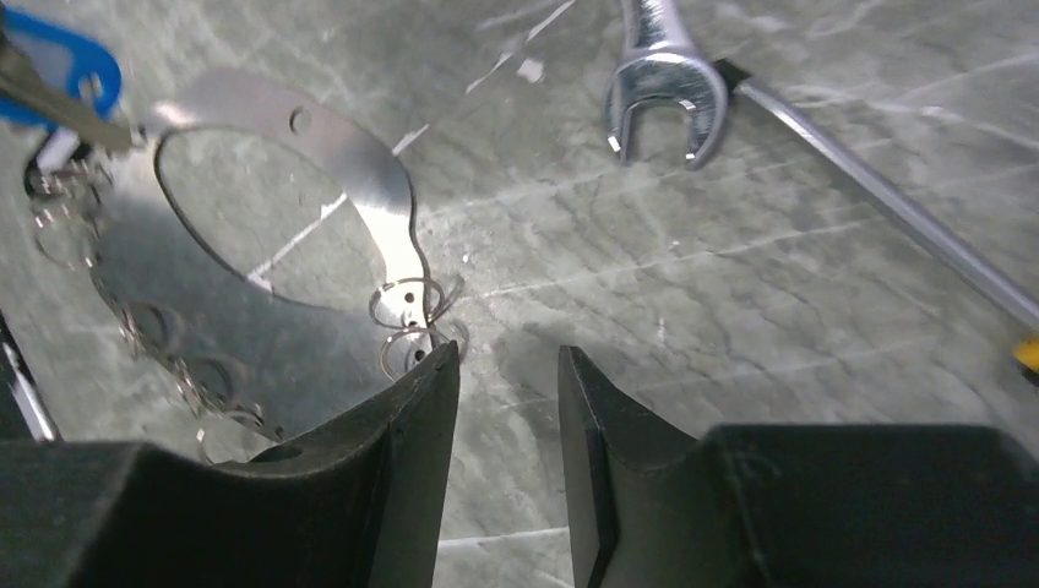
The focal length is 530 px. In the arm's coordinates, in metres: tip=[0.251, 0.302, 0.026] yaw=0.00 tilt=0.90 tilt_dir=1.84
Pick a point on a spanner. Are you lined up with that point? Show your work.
Spanner: pixel (665, 74)
Spot straight below the gripper: (526, 351)
Offset right in the image: about 0.042 m
Offset up in the image: about 0.077 m
Image right, in the arm's axes = (cos(yaw), sin(yaw)) = (cos(0.00), sin(0.00)) = (1.000, 0.000)
Image up, in the arm's axes = (-sin(yaw), cos(yaw)) = (0.000, 1.000)
Move = offset right * image right + offset up * image up = 0.042 * (1.000, 0.000) + 0.077 * (0.000, 1.000) = (0.042, 0.077) m
Target = tip + move = (0.251, 0.302) + (0.042, 0.077) = (0.293, 0.379) m
Length of the move = sqrt(0.042^2 + 0.077^2) = 0.088 m
Lined up (within 0.02 m)? 0.088 >= 0.02, so no
